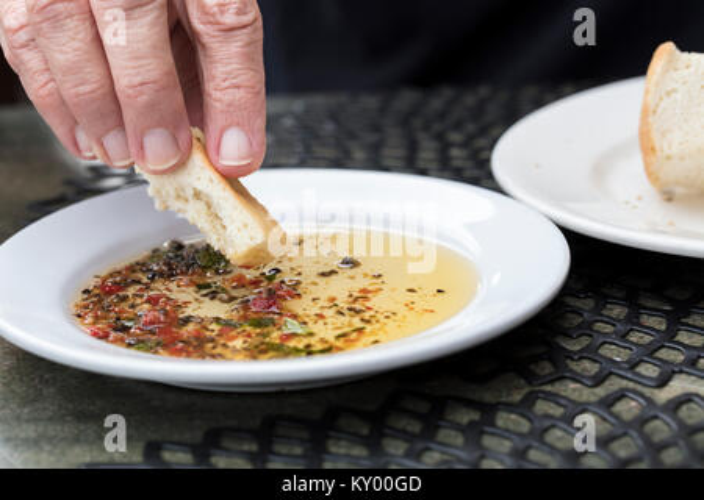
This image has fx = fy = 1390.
- What distance is the piece of bread near (216,207) from the camera at? A rough figure will do.
- 16 in
- 23 in: is pixel (462,199) farther than that from the camera?
- No
- How far from the camera would you say pixel (678,280) is? A rough figure will do.
- 16 in
- What's the depth to pixel (551,353)? A rough figure will do.
- 14 in
- Given 10 in, is pixel (587,99) nearer the camera than that?
- No
